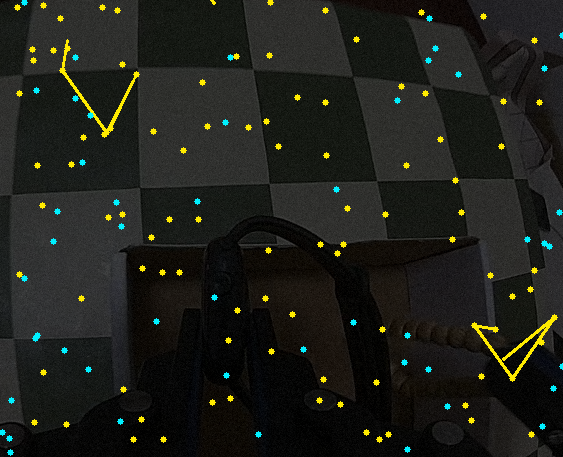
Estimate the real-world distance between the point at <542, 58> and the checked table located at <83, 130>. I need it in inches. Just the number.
31.1

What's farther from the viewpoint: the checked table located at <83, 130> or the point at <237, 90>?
point at <237, 90>

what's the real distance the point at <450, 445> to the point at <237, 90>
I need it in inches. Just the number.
9.3

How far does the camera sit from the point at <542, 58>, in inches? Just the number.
24.8

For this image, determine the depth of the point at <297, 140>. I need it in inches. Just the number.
10.3

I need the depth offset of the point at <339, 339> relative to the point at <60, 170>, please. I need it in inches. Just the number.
1.3

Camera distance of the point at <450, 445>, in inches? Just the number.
2.7

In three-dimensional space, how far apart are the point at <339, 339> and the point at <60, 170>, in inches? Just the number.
7.5

